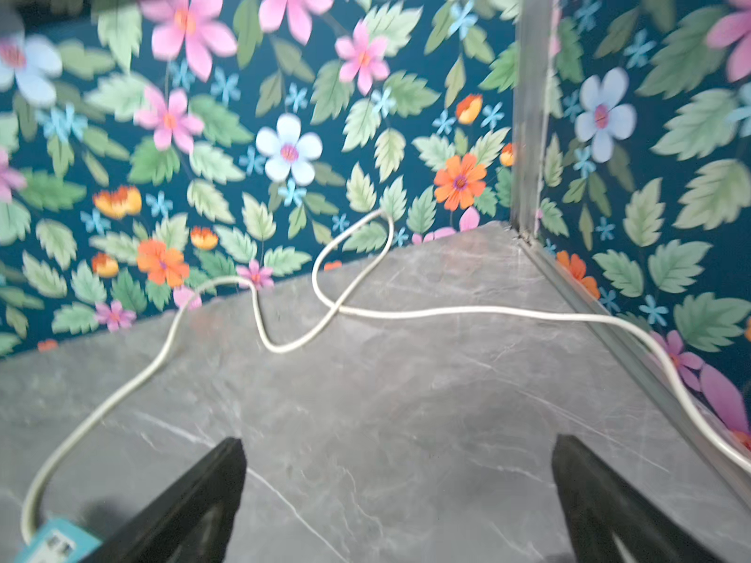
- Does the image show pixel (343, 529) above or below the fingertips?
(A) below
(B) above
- A
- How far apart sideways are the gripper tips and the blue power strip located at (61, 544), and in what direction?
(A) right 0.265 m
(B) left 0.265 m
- B
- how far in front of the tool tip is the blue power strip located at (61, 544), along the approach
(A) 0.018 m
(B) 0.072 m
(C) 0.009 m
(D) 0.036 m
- B
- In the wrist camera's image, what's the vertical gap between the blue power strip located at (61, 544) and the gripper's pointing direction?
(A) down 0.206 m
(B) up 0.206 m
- A
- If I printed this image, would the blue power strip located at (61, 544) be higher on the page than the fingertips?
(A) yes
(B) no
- B
